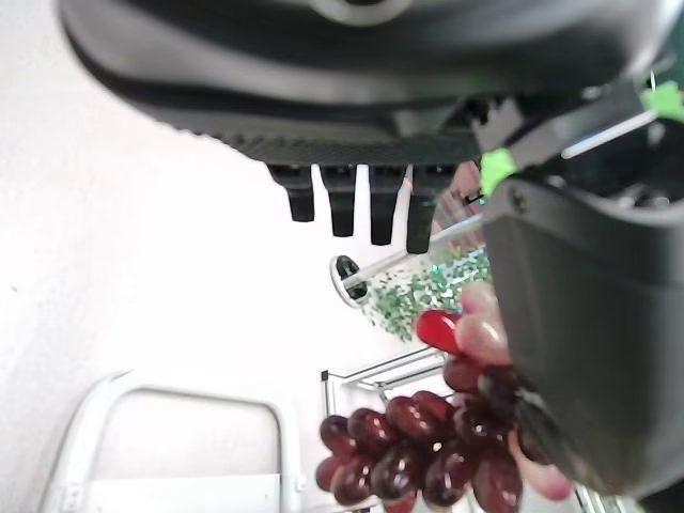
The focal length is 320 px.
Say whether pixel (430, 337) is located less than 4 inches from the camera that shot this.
No
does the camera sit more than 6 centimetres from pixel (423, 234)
Yes
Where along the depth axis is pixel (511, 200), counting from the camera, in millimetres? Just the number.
75
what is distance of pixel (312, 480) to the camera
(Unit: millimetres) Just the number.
895
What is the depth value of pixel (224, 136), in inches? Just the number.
2.5
